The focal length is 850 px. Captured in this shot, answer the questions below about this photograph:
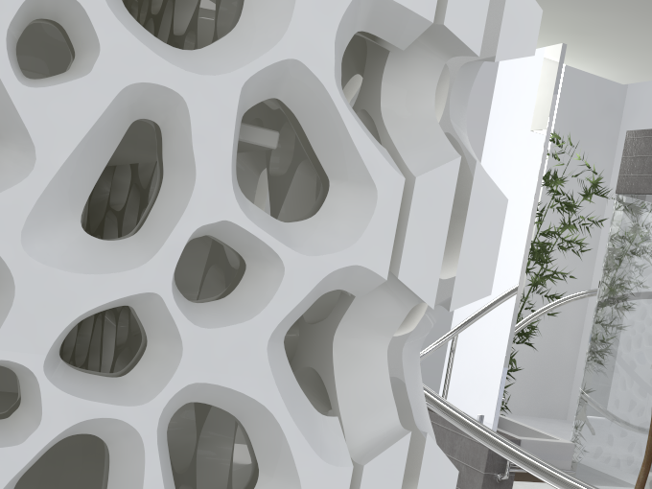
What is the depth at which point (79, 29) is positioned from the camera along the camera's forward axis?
74cm

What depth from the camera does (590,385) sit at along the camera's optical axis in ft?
19.5

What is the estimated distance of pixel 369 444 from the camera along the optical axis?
0.90m

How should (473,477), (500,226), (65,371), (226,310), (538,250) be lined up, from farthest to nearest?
(538,250) → (473,477) → (500,226) → (226,310) → (65,371)

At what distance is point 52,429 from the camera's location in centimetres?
72

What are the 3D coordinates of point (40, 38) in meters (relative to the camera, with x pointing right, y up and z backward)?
(-0.53, 0.38, -1.59)

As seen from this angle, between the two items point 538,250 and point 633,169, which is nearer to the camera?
point 633,169

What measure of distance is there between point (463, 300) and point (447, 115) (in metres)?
0.27

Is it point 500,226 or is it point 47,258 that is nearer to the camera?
point 47,258

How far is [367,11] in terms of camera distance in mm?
860

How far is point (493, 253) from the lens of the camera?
3.02 feet

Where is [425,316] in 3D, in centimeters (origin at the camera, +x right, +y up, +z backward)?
(11, -8, -95)

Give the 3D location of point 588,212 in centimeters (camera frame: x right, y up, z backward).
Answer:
(390, 47, -1271)

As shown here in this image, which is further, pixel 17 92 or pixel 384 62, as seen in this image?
pixel 384 62

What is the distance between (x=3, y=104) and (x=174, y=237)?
0.18 metres

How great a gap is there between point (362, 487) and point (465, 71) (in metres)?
0.48

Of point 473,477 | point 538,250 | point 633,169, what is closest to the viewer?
point 473,477

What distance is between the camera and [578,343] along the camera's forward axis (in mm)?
12802

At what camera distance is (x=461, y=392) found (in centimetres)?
453

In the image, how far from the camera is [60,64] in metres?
1.60

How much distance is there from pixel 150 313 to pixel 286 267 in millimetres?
135

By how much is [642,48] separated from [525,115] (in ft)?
11.6

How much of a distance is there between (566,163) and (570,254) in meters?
1.34
